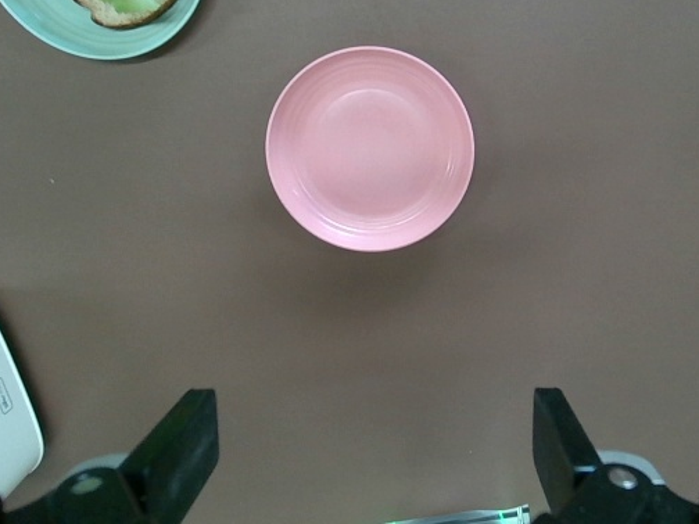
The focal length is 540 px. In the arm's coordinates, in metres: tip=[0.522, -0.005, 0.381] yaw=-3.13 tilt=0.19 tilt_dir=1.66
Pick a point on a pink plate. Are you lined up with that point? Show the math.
Pink plate: at (370, 142)
Where the gripper would land: (393, 154)
Error right in the image ≈ -0.022 m
Error up in the image ≈ 0.012 m
Image right, in the arm's axes = (cos(yaw), sin(yaw)) = (cos(-3.13), sin(-3.13)) = (-1.000, -0.012)
Image up, in the arm's axes = (-sin(yaw), cos(yaw)) = (0.012, -1.000)
Move = error right · image right + error up · image up = -0.022 · (-1.000, -0.012) + 0.012 · (0.012, -1.000) = (0.022, -0.012) m
Target = tip + move = (0.522, -0.005) + (0.022, -0.012) = (0.544, -0.017) m
Distance to move = √(0.022² + (-0.012)²) = 0.025 m
Lined up (within 0.02 m)? 0.025 ≥ 0.02, so no
